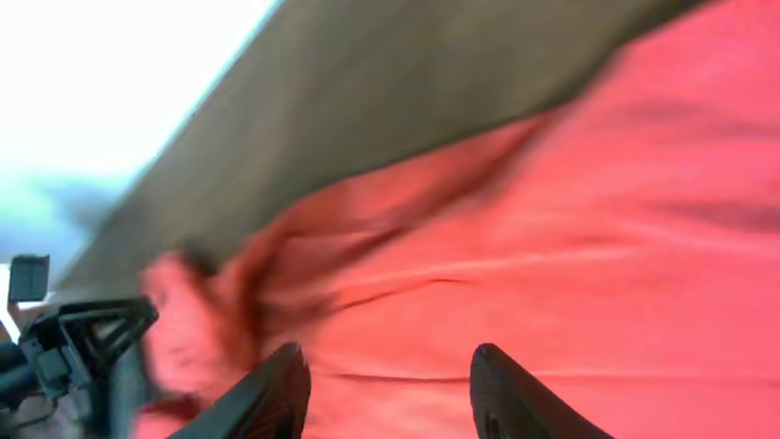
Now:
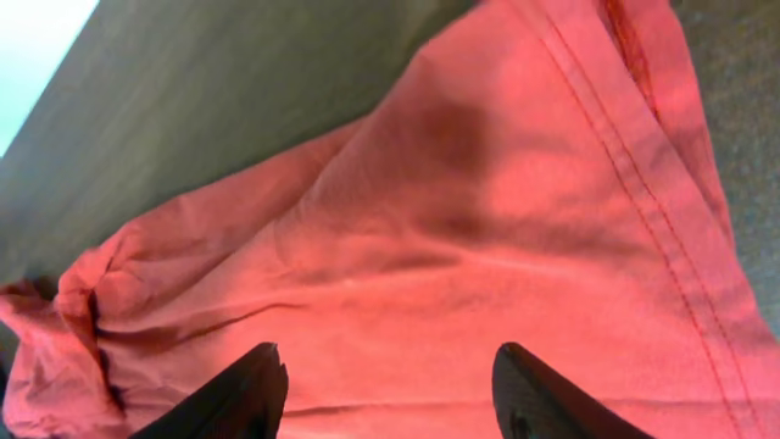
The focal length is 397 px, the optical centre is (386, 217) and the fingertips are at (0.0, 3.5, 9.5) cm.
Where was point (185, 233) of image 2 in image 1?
[351, 214]
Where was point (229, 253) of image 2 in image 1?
[395, 231]
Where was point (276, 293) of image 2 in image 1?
[439, 269]
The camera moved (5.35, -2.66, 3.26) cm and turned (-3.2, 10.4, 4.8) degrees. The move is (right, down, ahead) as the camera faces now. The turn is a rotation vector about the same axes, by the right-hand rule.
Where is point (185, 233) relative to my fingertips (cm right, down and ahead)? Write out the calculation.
In image 1: (351, 214)
Lens distortion: small
With the camera's turn undone = (351, 214) rotated by (3.2, -10.4, -4.8) degrees = (275, 197)
Shift in x = 275 - 185 = 90 px
Pixels from centre = 275 - 386 = -111 px
Depth = (focal length * move right - pixels from centre * move ahead) / shift = (397 * 5.35 - (-111) * 3.26) / 90 = (2123.95 - (-361.86)) / 90 = 2485.81 / 90 = 27.6 cm
Right of the camera = (x - centre x) * depth / focal length = (185 - 386) * 27.6 / 397 = -14.0 cm
Down from the camera = (y - centre y) * depth / focal length = (233 - 217) * 27.6 / 397 = 1.1 cm
From the fingertips = (right, down, depth) - fingertips = (-14.0, 1.1, 27.6) - (0.0, 3.5, 9.5) = (-14.0, -2.4, 18.1) cm
Is that point where the fingertips would close? no
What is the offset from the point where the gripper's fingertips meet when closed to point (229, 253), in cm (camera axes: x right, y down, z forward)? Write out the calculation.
In image 1: (395, 231)
Lens distortion: small
With the camera's turn undone = (395, 231) rotated by (3.2, -10.4, -4.8) degrees = (323, 211)
Shift in x = 323 - 229 = 94 px
Pixels from centre = 323 - 386 = -63 px
Depth = (focal length * move right - pixels from centre * move ahead) / shift = (397 * 5.35 - (-63) * 3.26) / 94 = (2123.95 - (-205.38)) / 94 = 2329.33 / 94 = 24.8 cm
Right of the camera = (x - centre x) * depth / focal length = (229 - 386) * 24.8 / 397 = -9.8 cm
Down from the camera = (y - centre y) * depth / focal length = (253 - 217) * 24.8 / 397 = 2.2 cm
From the fingertips = (right, down, depth) - fingertips = (-9.8, 2.2, 24.8) - (0.0, 3.5, 9.5) = (-9.8, -1.3, 15.3) cm
Is that point where the fingertips would close? no
